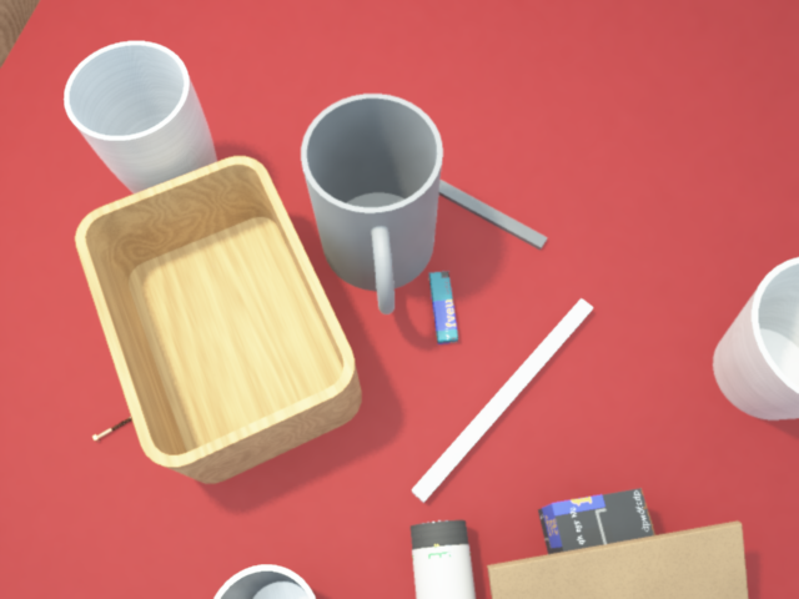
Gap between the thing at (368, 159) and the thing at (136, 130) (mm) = 74
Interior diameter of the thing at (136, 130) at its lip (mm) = 68
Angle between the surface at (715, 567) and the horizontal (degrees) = 29
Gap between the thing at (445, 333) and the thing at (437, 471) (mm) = 43
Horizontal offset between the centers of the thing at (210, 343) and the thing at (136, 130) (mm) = 126
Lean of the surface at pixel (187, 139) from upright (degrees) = 1
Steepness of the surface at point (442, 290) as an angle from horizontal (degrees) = 0
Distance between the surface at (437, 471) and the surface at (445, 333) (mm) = 90
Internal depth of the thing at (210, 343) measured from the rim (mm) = 68
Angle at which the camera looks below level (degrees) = 68
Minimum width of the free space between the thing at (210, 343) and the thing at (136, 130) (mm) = 6
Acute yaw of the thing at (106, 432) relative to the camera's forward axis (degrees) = 58
